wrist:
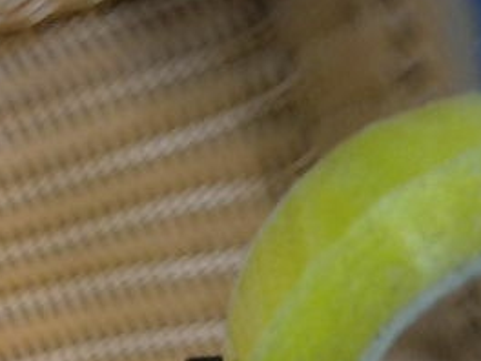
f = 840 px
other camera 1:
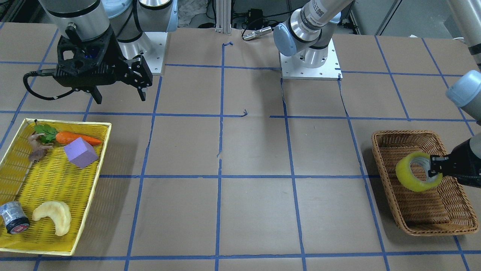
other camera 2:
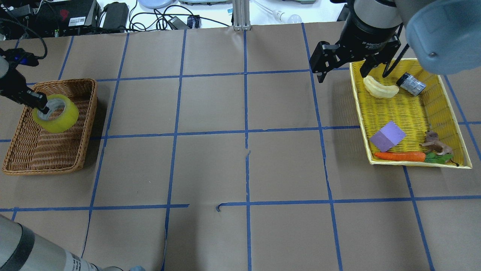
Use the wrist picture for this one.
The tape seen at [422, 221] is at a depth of 12.0 centimetres.
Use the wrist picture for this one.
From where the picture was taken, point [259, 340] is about 12.6 centimetres away.
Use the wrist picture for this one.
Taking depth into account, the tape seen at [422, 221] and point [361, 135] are 3.3 centimetres apart.
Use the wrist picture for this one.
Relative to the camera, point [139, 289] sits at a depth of 29.8 centimetres.
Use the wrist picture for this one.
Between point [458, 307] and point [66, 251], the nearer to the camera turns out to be point [458, 307].
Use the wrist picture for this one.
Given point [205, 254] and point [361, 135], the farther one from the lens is point [205, 254].
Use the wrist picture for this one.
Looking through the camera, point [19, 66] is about 28.5 centimetres away.
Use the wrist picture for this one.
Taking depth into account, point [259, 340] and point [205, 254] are 17.0 centimetres apart.
